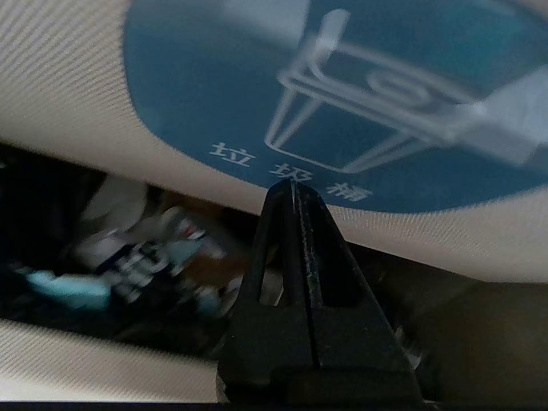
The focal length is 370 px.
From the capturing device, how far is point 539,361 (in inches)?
9.35

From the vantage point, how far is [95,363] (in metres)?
0.130

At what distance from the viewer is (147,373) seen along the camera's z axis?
13.4 cm

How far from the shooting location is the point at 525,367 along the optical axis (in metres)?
0.246

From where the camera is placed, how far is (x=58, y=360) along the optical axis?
127mm
